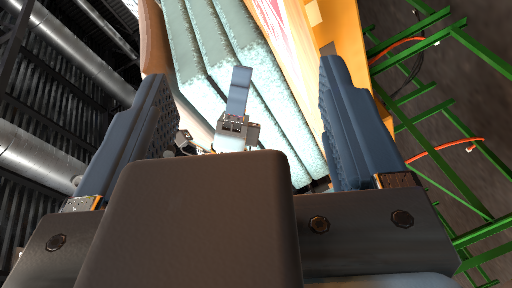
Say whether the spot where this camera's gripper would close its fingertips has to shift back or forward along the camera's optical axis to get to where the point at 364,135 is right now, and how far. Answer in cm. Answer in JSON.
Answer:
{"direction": "back", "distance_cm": 5.5}

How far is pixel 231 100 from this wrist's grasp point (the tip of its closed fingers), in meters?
0.327

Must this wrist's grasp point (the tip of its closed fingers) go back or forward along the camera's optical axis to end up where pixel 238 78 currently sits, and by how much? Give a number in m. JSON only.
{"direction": "forward", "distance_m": 0.318}

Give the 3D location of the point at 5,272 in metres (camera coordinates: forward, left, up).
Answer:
(8.633, 6.909, -3.544)

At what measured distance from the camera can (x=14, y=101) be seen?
39.212 ft

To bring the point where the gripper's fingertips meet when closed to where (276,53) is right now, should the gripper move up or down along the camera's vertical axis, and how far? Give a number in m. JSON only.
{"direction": "up", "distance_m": 0.149}

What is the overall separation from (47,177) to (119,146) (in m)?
11.478

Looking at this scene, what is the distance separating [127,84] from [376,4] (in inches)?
662.76

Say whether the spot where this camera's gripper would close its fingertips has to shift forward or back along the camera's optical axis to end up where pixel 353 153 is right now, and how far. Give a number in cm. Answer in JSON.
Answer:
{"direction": "back", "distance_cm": 5.9}

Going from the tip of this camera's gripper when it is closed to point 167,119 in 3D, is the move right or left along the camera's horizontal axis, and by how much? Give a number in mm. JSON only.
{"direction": "left", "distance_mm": 36}

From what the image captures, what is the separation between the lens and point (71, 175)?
10.104m

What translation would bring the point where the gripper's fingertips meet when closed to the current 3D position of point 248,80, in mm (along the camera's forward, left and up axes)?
(319, 6, 69)

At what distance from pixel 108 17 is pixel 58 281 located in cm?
2363.6

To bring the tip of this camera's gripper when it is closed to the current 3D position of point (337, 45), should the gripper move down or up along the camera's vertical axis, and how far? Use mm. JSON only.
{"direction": "up", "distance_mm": 29}

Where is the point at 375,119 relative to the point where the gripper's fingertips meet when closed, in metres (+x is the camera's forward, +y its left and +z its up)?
(-0.049, -0.046, -0.019)

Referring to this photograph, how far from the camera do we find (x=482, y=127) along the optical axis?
1.528m

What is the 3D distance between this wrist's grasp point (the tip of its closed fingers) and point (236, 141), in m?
0.334

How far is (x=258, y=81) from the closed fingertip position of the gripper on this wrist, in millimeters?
629

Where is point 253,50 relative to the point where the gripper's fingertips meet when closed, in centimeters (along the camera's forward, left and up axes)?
(54.7, 0.0, 18.3)

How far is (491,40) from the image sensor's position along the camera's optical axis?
3.843ft
